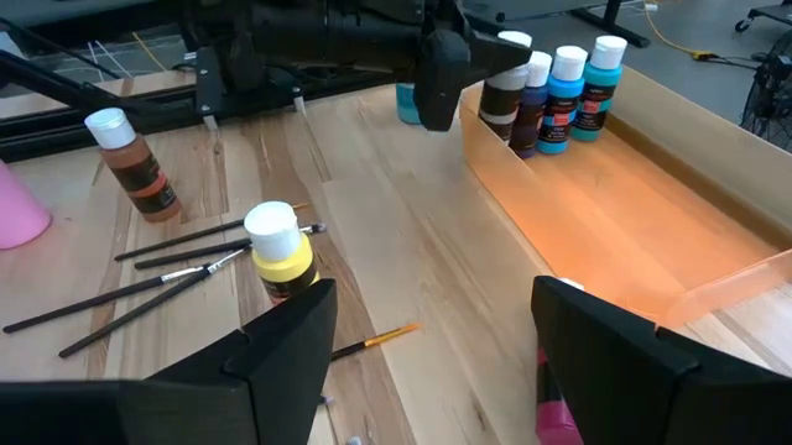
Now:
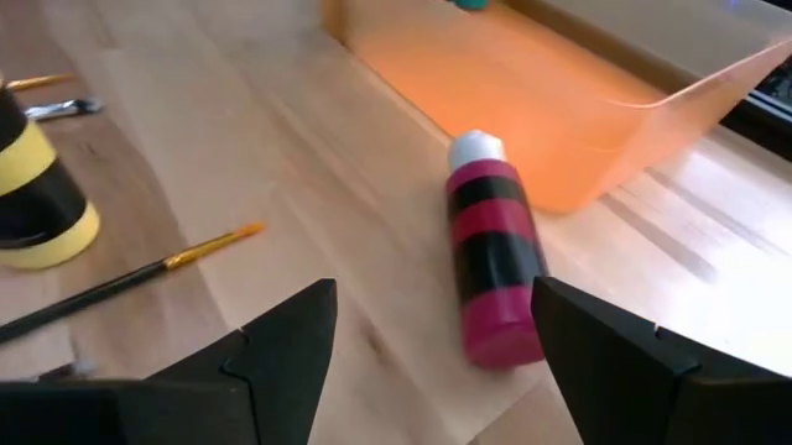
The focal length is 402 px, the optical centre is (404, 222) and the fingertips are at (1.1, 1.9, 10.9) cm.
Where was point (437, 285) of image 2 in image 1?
[525, 386]
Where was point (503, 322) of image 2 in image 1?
[560, 423]
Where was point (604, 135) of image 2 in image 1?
[651, 305]
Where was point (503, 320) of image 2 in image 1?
[560, 422]
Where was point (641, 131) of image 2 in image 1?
[677, 306]
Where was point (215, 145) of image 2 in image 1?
[390, 261]
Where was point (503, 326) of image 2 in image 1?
[559, 426]
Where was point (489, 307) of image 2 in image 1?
[553, 411]
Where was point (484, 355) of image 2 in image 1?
[546, 440]
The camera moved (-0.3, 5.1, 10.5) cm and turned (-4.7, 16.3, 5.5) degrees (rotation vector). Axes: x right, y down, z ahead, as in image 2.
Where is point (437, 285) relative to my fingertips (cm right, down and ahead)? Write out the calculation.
Match in image 1: (525, 386)
Lens distortion: small
With the camera's turn undone = (525, 386) rotated by (4.7, -16.3, -5.5) degrees = (418, 336)
Parallax in y = 336 - 285 = 51 px
Pixels from centre = 336 - 222 = 114 px
Depth = (focal length * move down - pixels from centre * move ahead) / parallax = (402 * 5.1 - 114 * 10.5) / 51 = (2050.2 - 1197) / 51 = 853.2 / 51 = 16.7 cm
Right of the camera = (x - centre x) * depth / focal length = (437 - 404) * 16.7 / 402 = 1.4 cm
Down from the camera = (y - centre y) * depth / focal length = (285 - 222) * 16.7 / 402 = 2.6 cm
Offset = (right, down, depth) - fingertips = (1.4, 2.6, 16.7) - (1.1, 1.9, 10.9) = (0.3, 0.7, 5.8) cm
Between the fingers? no
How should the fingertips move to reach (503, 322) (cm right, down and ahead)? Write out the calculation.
Match in image 1: (560, 423)
Lens distortion: small
With the camera's turn undone = (560, 423) rotated by (4.7, -16.3, -5.5) degrees = (450, 362)
Parallax in x = 450 - 503 = -53 px
Pixels from centre = 450 - 404 = 46 px
Depth = (focal length * move right - pixels from centre * move ahead) / parallax = (402 * (-0.3) - 46 * 10.5) / (-53) = (-120.6 - 483) / (-53) = -603.6 / (-53) = 11.4 cm
Right of the camera = (x - centre x) * depth / focal length = (503 - 404) * 11.4 / 402 = 2.8 cm
Down from the camera = (y - centre y) * depth / focal length = (322 - 222) * 11.4 / 402 = 2.8 cm
Offset = (right, down, depth) - fingertips = (2.8, 2.8, 11.4) - (1.1, 1.9, 10.9) = (1.7, 0.9, 0.5) cm
Between the fingers? maybe
